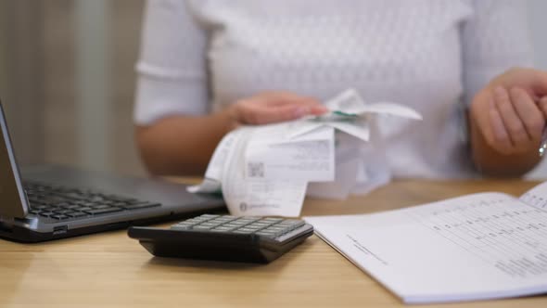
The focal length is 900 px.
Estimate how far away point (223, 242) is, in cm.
65.1
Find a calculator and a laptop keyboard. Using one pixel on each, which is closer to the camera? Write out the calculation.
Calculator: at (224, 238), depth ≈ 65.0 cm
Laptop keyboard: at (77, 202), depth ≈ 79.2 cm
Depths: 65.0 < 79.2
Answer: calculator
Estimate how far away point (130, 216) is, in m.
0.768
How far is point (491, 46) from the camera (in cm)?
117.5
